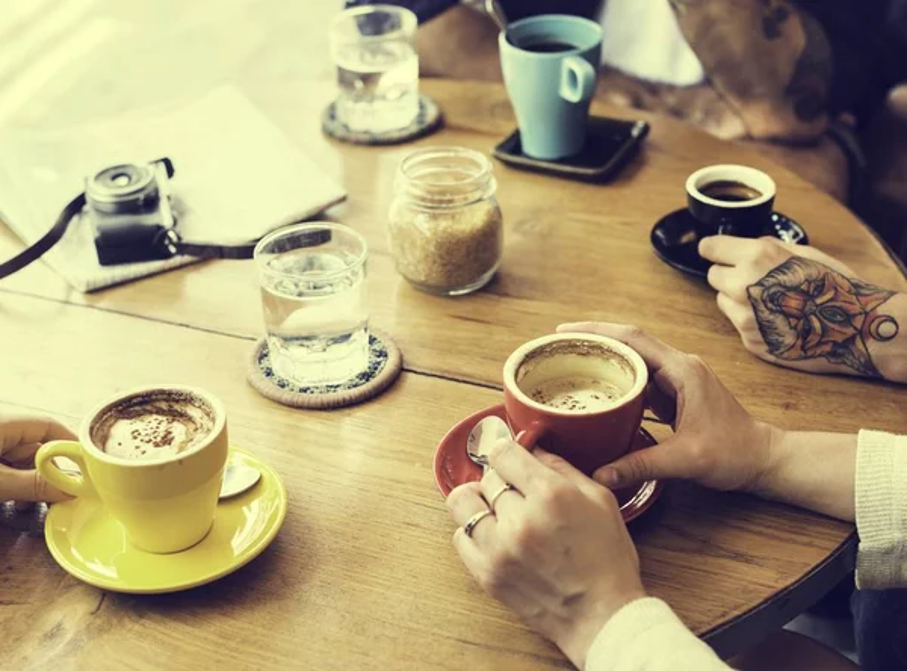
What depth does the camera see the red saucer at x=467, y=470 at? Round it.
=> 111 centimeters
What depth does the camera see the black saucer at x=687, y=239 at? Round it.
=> 136 centimeters
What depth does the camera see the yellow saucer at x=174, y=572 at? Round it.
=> 103 centimeters
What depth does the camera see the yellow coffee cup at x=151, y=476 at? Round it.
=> 100 centimeters
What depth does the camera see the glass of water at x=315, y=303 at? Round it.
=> 120 centimeters
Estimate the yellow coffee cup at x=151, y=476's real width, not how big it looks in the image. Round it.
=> 10 centimeters
